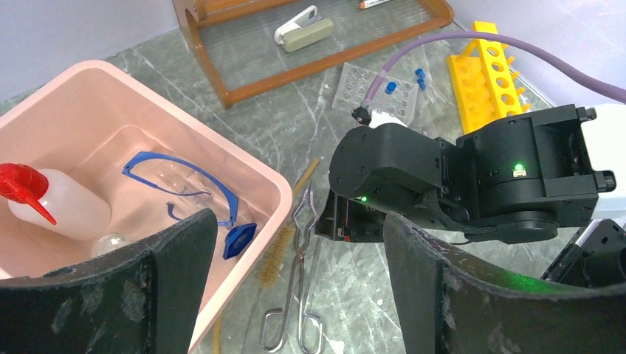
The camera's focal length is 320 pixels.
the pink tub seen at (273, 184) separation from fingertips: 6.9 inches
finger-to-blue-framed goggles seen at (181, 177) gap: 13.8 inches
remaining end effector advance to the red-capped wash bottle seen at (66, 206): 4.2 inches
